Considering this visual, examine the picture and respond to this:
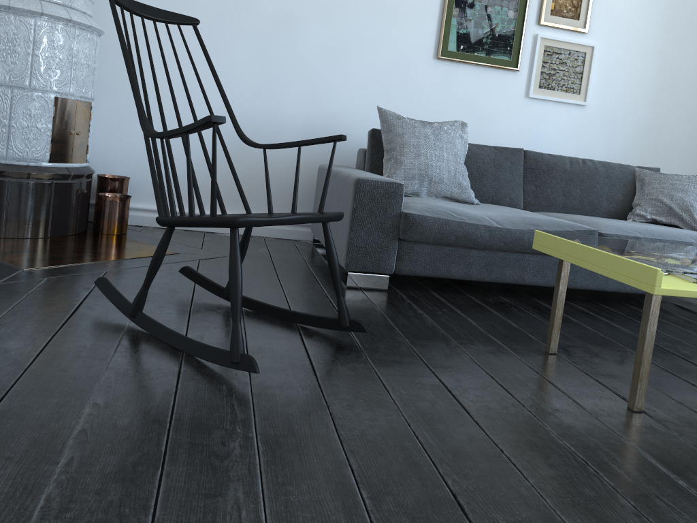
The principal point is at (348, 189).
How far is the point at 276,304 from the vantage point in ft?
7.18

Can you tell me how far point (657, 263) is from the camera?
6015mm

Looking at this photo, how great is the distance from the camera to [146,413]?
125cm

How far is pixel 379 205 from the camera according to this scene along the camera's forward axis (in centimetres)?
256

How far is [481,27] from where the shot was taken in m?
3.79

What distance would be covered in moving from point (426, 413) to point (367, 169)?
201 cm

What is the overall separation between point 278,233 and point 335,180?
820mm

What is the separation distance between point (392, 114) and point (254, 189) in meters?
0.98

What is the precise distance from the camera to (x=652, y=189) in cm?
351

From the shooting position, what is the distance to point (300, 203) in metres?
3.66

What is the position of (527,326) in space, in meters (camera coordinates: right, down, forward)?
(0.69, 0.53, 2.32)

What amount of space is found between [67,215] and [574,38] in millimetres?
3215

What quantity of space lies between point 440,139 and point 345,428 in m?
2.06

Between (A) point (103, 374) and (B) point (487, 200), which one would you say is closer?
(A) point (103, 374)

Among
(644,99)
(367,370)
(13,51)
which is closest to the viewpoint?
(367,370)

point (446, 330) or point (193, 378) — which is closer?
point (193, 378)

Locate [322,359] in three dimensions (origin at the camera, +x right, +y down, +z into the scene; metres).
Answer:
(-0.07, 0.48, 1.70)

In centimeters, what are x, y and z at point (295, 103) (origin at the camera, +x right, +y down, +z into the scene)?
(-32, -52, 359)

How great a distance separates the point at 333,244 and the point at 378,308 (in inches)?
21.2

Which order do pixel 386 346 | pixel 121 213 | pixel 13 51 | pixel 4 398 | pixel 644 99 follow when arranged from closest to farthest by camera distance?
pixel 4 398
pixel 386 346
pixel 13 51
pixel 121 213
pixel 644 99

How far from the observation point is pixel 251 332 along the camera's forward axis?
185cm

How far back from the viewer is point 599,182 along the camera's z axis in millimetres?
3584

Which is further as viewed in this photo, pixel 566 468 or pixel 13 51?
pixel 13 51
